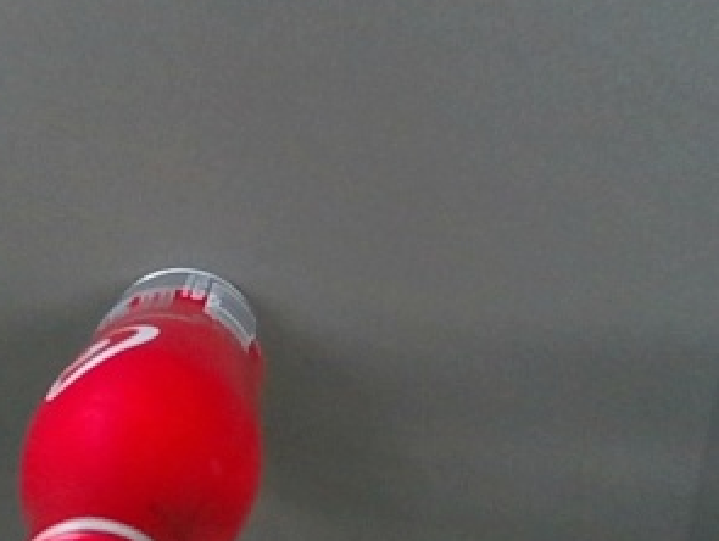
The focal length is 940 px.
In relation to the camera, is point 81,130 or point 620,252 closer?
point 81,130

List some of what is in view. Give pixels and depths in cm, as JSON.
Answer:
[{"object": "coke bottle", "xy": [125, 512], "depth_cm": 15.3}]

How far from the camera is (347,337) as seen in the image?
0.31m

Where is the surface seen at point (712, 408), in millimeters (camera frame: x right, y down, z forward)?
(119, 47, 334)

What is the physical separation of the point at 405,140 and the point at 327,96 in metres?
0.03

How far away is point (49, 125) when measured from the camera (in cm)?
29.0

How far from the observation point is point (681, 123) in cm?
31.6

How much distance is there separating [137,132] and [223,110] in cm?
2.8

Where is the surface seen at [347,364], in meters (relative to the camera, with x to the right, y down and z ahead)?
(-0.005, 0.031, 0.316)

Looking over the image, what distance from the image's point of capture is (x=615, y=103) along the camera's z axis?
31.2 cm

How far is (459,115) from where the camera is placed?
306 millimetres

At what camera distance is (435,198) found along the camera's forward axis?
31.0 cm

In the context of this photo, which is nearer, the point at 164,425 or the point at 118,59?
the point at 164,425

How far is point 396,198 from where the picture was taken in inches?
12.14

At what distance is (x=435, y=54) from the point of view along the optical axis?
0.991 feet

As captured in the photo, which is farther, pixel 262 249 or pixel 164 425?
pixel 262 249

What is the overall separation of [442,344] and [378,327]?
22 millimetres
